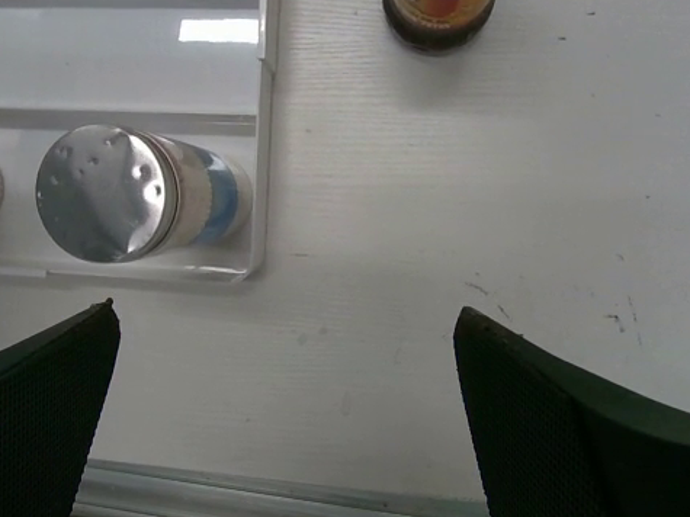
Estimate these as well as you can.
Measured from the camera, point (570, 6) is 352mm away.
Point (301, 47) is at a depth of 365mm.
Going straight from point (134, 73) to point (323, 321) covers 207mm.
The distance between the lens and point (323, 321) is 378mm.
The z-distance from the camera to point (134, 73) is 368mm.
